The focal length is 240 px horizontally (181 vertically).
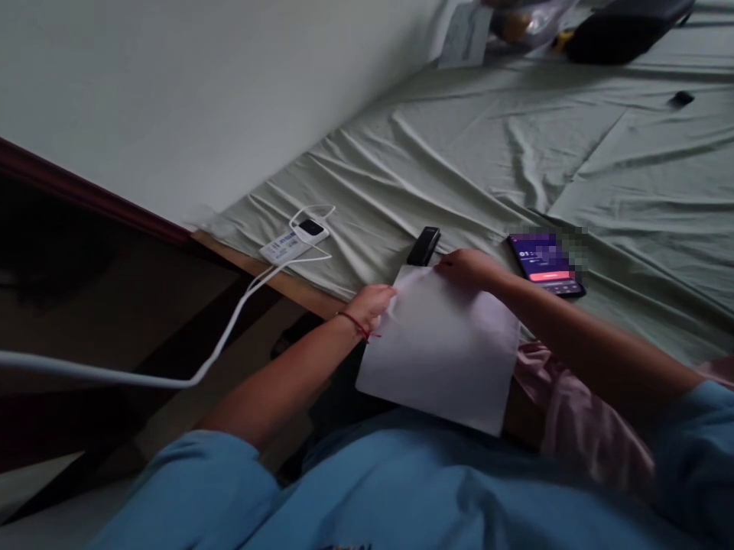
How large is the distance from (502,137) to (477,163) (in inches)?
5.18

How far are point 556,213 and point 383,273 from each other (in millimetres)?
366

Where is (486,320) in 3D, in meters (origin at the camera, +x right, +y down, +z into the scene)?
(0.179, 0.090, 0.341)

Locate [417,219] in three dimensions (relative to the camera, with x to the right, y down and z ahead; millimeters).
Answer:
(108, -153, 499)

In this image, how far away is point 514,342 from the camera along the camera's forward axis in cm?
32.3

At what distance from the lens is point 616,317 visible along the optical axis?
0.33 metres

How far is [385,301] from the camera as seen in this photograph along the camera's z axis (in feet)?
1.15

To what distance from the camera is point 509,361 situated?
319 millimetres

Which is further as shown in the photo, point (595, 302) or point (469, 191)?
point (469, 191)

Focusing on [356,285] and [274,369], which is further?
[356,285]

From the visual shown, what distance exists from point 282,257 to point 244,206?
11.67 inches

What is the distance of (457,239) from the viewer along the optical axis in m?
0.46

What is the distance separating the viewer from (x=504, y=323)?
0.33 meters

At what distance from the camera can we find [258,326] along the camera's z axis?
41.79 inches

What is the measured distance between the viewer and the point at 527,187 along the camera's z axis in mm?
478

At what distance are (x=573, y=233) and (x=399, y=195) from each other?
356mm

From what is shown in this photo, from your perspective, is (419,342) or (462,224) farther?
(462,224)

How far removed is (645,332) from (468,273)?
0.968ft

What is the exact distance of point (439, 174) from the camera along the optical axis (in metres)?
0.56

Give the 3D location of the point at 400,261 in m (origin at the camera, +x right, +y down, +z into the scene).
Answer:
(0.067, -0.035, 0.461)

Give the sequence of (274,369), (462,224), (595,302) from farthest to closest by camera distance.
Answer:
(462,224)
(595,302)
(274,369)

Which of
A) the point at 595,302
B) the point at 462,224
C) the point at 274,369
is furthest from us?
the point at 462,224

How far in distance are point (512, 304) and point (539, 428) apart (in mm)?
220
